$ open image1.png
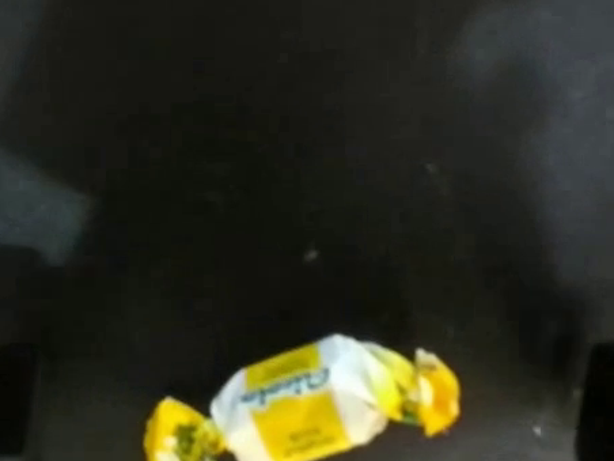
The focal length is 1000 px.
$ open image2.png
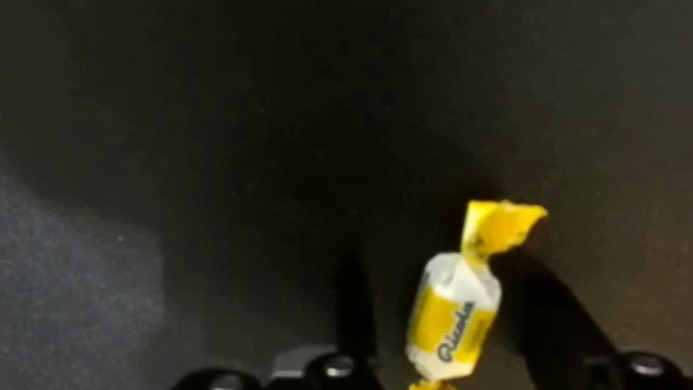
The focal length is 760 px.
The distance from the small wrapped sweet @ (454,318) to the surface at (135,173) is 72 mm.
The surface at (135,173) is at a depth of 158 mm.
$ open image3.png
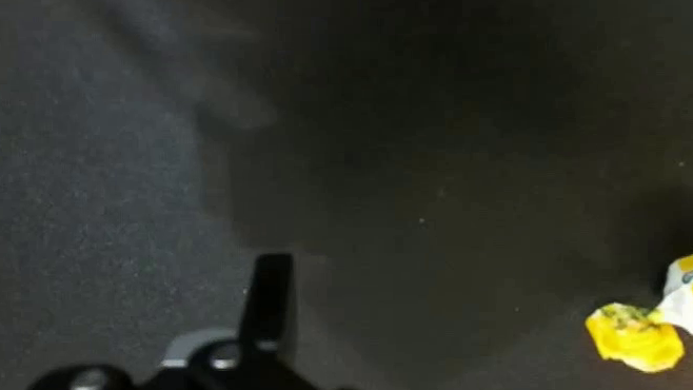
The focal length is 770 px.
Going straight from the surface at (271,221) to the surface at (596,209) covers 80 mm.
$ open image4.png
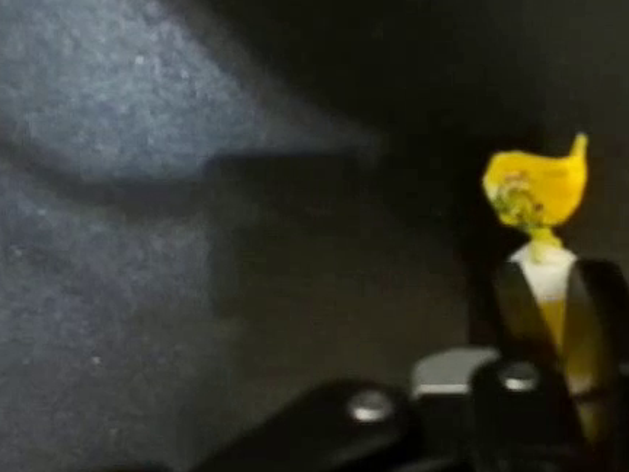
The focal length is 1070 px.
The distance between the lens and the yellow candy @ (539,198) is 175 mm.
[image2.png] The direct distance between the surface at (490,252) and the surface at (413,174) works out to 23 mm.
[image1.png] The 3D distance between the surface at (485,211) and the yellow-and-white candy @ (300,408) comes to 44 mm.
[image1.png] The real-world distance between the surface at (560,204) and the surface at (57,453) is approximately 93 mm.
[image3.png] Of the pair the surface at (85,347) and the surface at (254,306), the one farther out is the surface at (85,347).
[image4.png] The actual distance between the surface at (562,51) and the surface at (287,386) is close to 76 mm.
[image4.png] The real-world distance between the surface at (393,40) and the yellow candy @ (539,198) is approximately 35 mm.
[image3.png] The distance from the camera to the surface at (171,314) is 209 mm.
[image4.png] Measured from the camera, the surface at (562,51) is 173 mm away.
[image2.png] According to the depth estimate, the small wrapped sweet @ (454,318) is 153 mm from the camera.
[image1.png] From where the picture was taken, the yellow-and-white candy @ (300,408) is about 155 mm away.
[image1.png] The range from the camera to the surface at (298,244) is 164 mm.
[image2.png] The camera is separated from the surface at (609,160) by 163 mm.
